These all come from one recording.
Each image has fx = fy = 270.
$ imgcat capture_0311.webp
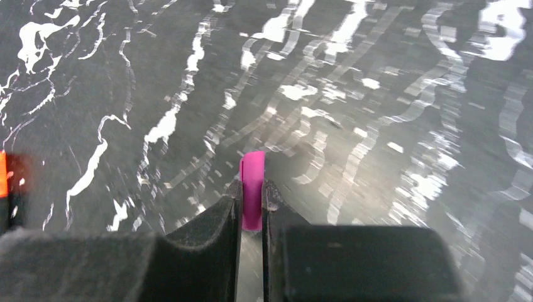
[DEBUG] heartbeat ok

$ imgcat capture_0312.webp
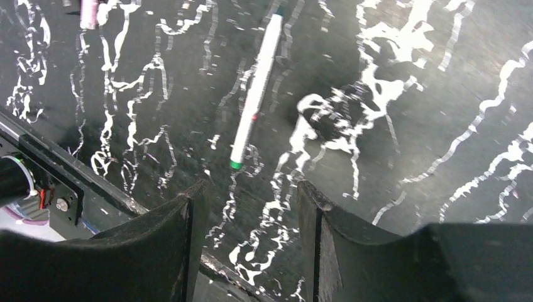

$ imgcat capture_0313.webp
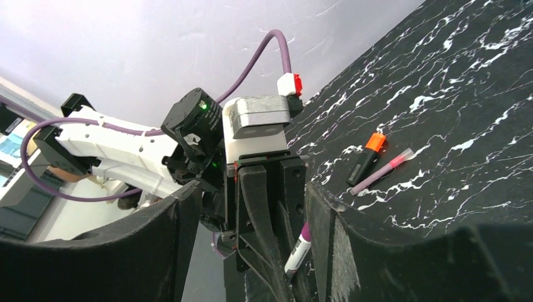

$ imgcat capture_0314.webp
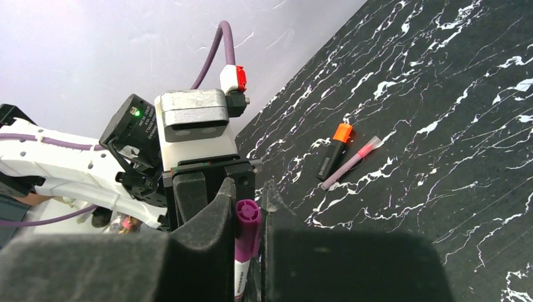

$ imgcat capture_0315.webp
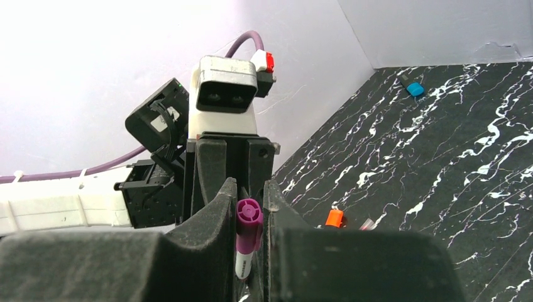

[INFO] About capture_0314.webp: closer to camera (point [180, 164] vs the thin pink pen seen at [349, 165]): point [180, 164]
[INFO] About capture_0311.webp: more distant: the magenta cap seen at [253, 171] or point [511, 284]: point [511, 284]
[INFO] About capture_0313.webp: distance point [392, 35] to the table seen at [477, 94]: 0.29 m
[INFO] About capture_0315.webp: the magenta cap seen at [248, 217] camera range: 0.11 m
